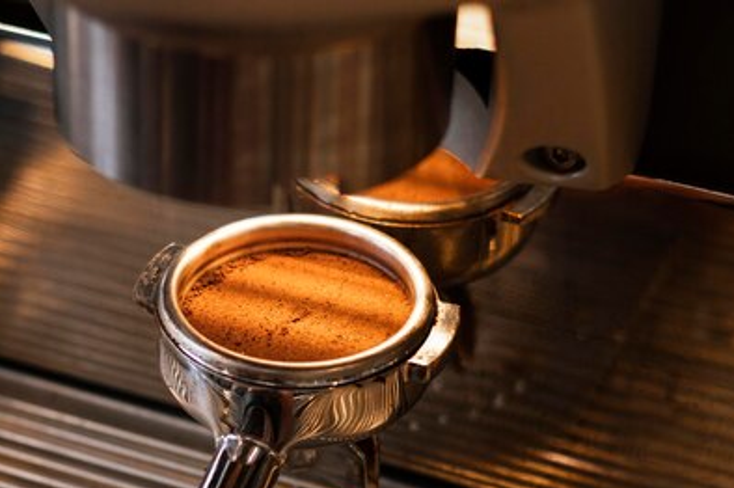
> What is the longest dimension of the ground coffee at x=297, y=306?
1: 373 mm 2: 201 mm 3: 108 mm 4: 58 mm
4
